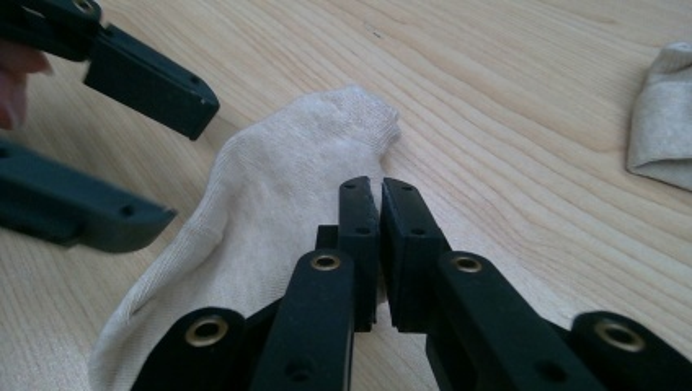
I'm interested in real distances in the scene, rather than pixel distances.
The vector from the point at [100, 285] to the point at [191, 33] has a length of 0.152 m.
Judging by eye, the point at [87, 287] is 0.123 m from the camera.
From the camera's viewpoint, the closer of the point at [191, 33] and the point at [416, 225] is the point at [416, 225].
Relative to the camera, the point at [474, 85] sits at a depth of 0.181 m.
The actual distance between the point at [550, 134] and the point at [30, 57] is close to 0.208 m.
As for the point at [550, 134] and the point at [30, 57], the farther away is the point at [550, 134].
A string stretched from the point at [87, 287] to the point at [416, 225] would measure 0.118 m.
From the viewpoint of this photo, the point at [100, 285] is 0.123 m away.
